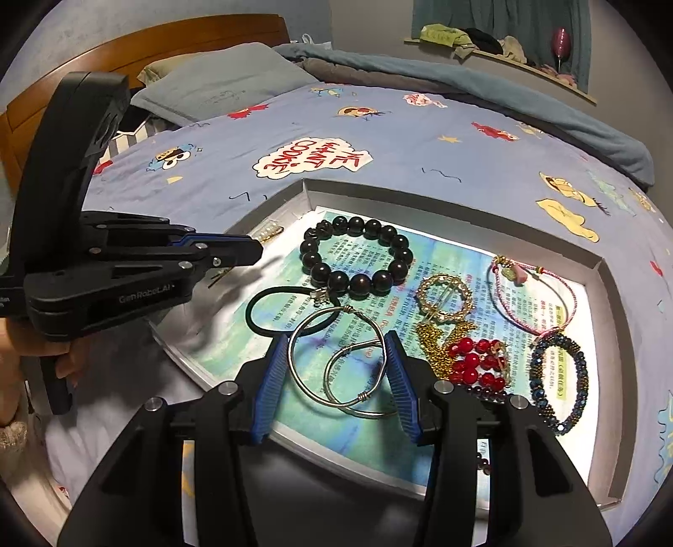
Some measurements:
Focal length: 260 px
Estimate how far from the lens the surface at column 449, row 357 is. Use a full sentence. The surface at column 449, row 357 is at a depth of 0.131 m.
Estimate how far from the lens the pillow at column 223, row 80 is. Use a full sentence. The pillow at column 223, row 80 is at a depth of 0.634 m.
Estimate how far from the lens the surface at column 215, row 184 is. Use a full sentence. The surface at column 215, row 184 is at a depth of 0.307 m.
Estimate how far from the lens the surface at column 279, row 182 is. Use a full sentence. The surface at column 279, row 182 is at a depth of 0.292 m.
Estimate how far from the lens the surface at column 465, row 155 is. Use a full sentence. The surface at column 465, row 155 is at a depth of 0.345 m.
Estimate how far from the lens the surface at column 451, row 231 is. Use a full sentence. The surface at column 451, row 231 is at a depth of 0.195 m.
